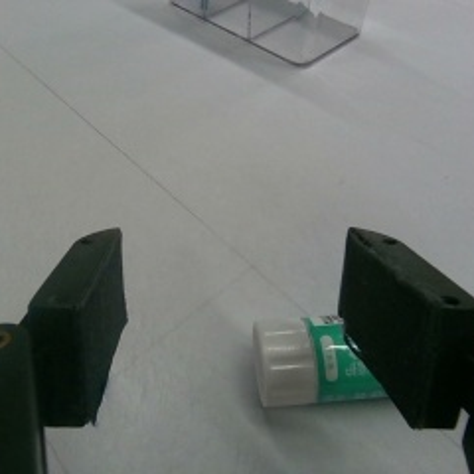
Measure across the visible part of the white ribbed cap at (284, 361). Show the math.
Physical span ≈ 2.3 cm
Edge pixels: (282, 321), (288, 404)
Span in pixels = sqrt((288 - 282)^2 + (404 - 321)^2) = 83 px
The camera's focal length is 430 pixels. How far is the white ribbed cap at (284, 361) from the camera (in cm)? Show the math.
Distance = focal length * physical span / span in pixels = 430 * 2.3 / 83 = 11.9 cm
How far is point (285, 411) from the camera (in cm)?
13.5
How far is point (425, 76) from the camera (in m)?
0.236
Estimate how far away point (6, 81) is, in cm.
25.8
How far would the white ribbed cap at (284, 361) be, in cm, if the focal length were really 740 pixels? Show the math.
Distance = focal length * physical span / span in pixels = 740 * 2.3 / 83 = 20.5 cm
